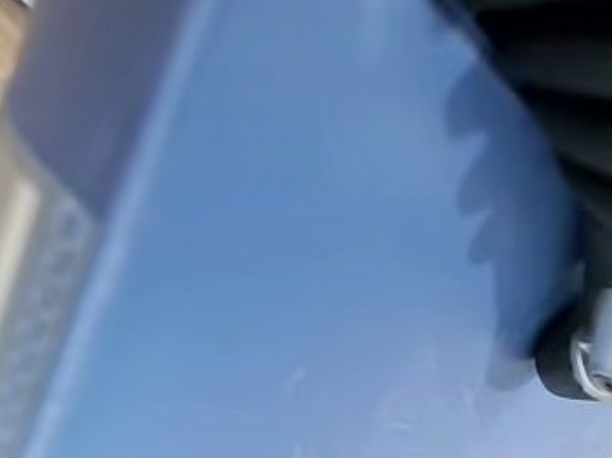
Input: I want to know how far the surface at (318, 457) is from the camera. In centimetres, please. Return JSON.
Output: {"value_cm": 8.4}
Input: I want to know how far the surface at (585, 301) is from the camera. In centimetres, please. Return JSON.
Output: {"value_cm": 9.6}
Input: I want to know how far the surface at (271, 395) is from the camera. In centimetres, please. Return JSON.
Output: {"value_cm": 7.4}
